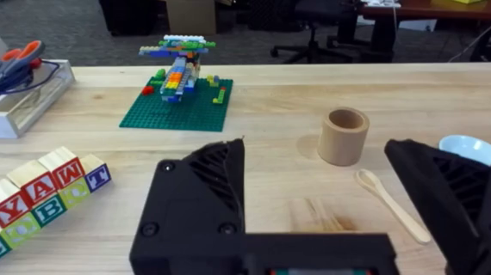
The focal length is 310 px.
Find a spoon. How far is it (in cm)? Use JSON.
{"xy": [366, 179], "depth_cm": 39.4}
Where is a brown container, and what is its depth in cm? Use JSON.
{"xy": [345, 123], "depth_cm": 42.8}
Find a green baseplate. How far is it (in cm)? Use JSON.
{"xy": [194, 114], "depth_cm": 50.5}
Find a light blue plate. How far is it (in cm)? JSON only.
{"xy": [464, 145], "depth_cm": 43.8}
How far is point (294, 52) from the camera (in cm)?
279.6
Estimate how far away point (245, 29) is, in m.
3.257
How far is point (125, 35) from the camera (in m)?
3.072
